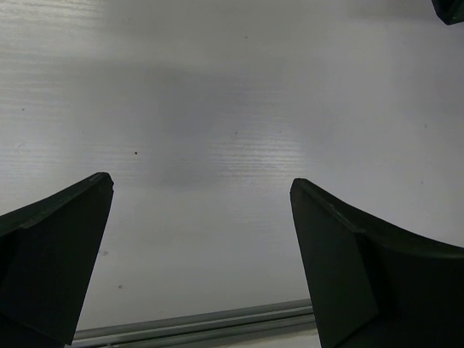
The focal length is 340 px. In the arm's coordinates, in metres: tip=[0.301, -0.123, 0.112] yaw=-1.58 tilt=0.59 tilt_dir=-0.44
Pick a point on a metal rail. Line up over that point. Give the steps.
Metal rail: at (196, 329)
Where the gripper would land: (166, 122)
Gap right in the image ≈ 0.021 m
Gap up in the image ≈ -0.212 m
Image right, in the arm's axes = (cos(yaw), sin(yaw)) = (cos(-1.58), sin(-1.58)) = (-0.009, -1.000)
Image up, in the arm's axes = (-sin(yaw), cos(yaw)) = (1.000, -0.009)
Move = gap right * image right + gap up * image up = 0.021 * (-0.009, -1.000) + (-0.212) * (1.000, -0.009) = (-0.212, -0.019) m
Goal = tip + move = (0.301, -0.123) + (-0.212, -0.019) = (0.089, -0.142) m
Distance to move = sqrt((-0.212)^2 + (-0.019)^2) = 0.213 m
Lined up before the move (within 0.02 m)? 0.213 >= 0.02, so no
